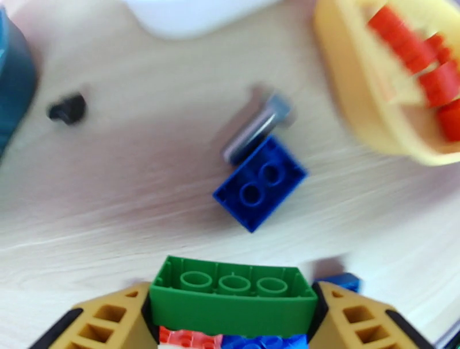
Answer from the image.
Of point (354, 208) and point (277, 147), point (354, 208) is lower.
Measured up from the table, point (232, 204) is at 0.019m.
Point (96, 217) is 0.000m above the table.
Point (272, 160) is 0.019m above the table.
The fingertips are 0.065m off the table.
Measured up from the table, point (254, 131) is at 0.016m.
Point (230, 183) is 0.019m above the table.
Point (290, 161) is 0.021m above the table.
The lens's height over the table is 0.155m.
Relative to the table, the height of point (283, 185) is 0.018m.
